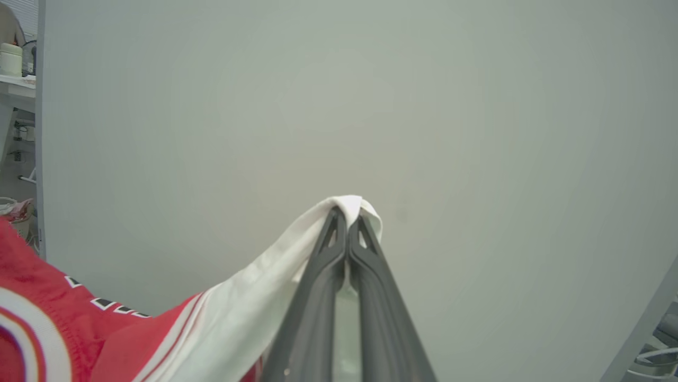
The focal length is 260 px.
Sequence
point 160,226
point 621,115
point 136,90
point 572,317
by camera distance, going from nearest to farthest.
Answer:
point 621,115, point 572,317, point 136,90, point 160,226

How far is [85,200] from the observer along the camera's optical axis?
0.536 meters

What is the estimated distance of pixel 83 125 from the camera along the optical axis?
0.501 metres

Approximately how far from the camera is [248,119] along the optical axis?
1.390ft

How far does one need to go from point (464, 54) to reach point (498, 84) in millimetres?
60

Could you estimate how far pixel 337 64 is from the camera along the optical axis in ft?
1.241

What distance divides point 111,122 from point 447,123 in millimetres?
599

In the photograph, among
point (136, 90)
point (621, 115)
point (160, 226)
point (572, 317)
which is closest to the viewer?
point (621, 115)

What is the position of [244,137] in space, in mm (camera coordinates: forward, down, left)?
(430, -87, 153)

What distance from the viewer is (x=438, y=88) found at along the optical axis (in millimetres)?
355

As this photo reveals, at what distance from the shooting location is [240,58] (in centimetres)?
40.7

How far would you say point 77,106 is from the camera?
1.624ft

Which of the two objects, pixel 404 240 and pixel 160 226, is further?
pixel 160 226

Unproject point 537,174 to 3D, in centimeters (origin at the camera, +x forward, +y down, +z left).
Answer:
(34.9, -2.0, -27.3)

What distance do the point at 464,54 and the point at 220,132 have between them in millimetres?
388

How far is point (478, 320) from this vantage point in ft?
1.312

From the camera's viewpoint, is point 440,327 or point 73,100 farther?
point 73,100

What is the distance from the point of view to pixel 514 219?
36.7 centimetres

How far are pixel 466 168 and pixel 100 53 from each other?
0.661 m

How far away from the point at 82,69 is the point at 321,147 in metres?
0.491

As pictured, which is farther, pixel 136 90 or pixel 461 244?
pixel 136 90

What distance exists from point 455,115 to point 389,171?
118mm

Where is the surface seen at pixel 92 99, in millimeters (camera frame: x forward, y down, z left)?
(482, -173, 472)
